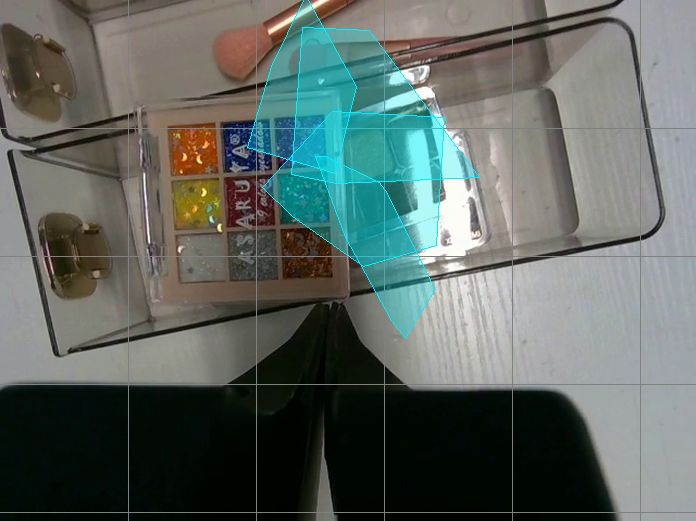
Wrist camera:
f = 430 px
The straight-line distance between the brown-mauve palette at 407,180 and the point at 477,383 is 10.9 cm.
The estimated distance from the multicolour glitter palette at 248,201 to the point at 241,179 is 0.8 cm.
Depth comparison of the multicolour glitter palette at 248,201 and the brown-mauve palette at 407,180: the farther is the brown-mauve palette.
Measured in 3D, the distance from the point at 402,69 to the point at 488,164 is 7.7 cm.
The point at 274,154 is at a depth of 14.6 cm.
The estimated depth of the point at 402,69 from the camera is 15.0 cm.
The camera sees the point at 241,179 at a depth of 14.8 cm.
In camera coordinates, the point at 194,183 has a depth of 14.9 cm.
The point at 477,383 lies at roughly 21.3 cm from the camera.
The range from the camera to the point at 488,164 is 20.6 cm.
